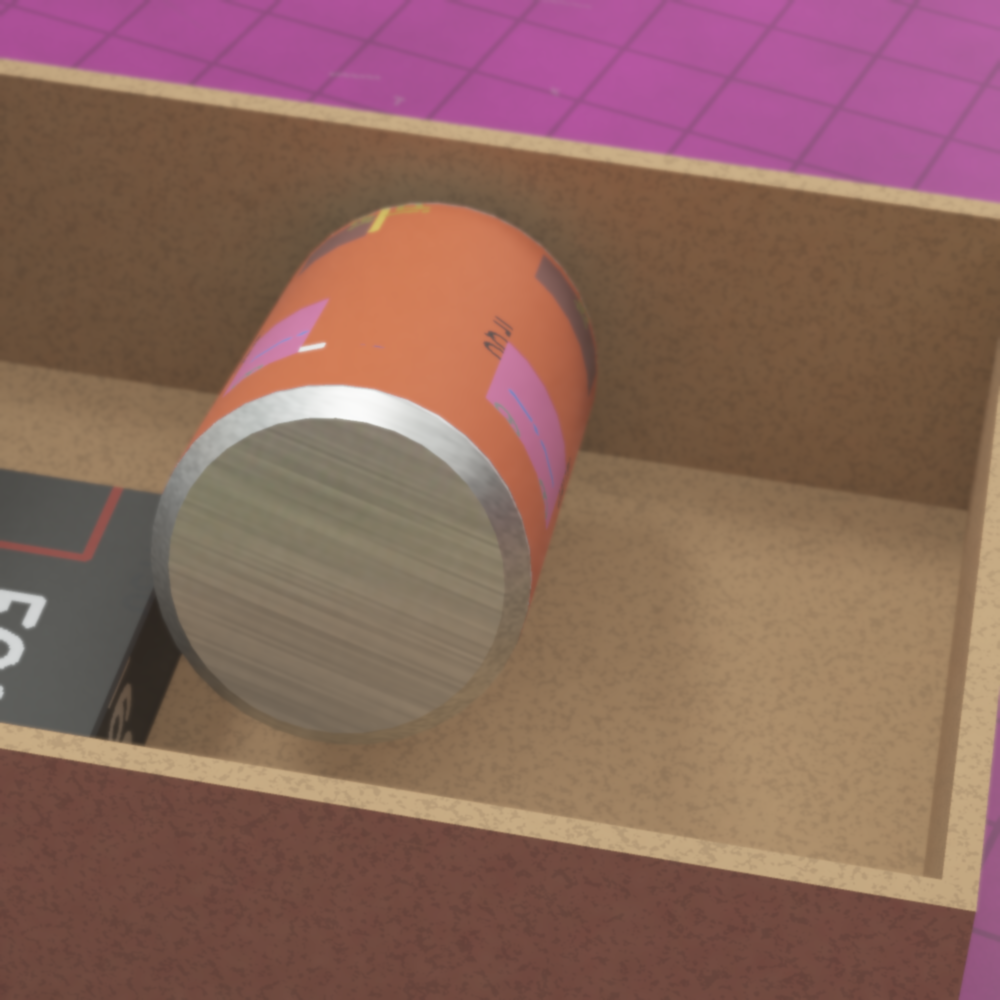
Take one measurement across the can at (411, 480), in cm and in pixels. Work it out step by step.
Actual size ≈ 6.6 cm
Endpoints: (206, 417), (554, 525)
Size in the image = √((554 - 206)² + (525 - 417)²) = 364 px
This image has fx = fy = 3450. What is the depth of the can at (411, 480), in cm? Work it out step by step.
Depth = focal length · actual size / size in the image = 3450 · 6.6 / 364 = 62.6 cm
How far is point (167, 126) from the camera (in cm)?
69.6
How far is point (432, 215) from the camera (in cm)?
67.5
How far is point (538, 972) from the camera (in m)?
0.55
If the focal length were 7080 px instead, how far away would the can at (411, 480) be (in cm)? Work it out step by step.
Depth = focal length · actual size / size in the image = 7080 · 6.6 / 364 = 128.4 cm
